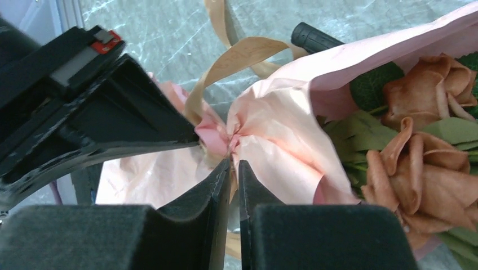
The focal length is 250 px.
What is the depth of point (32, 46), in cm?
12.4
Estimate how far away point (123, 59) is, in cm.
15.6
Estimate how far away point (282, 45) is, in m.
0.198
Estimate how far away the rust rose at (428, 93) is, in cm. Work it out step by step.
True size ≈ 4.0 cm
Edge pixels: (423, 57), (433, 121)
Size in pixels = sqrt((433 - 423)^2 + (121 - 57)^2) = 65 px
Distance from the camera = focal length * true size / size in pixels = 250 * 4.0 / 65 = 15.4 cm
